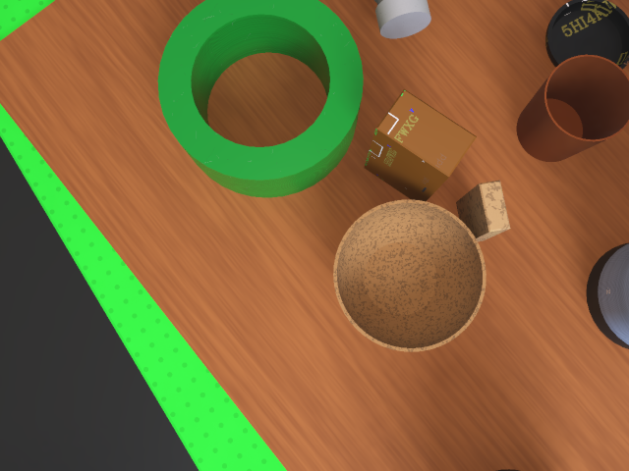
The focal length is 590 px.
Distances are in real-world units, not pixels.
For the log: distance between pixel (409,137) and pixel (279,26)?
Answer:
11.1 cm
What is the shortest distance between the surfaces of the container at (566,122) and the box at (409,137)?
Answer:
4.8 cm
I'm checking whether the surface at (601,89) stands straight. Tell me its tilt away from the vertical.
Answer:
4 deg
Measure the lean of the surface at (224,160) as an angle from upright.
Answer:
90 deg
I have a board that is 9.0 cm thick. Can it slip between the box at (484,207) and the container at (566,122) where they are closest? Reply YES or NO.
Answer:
NO
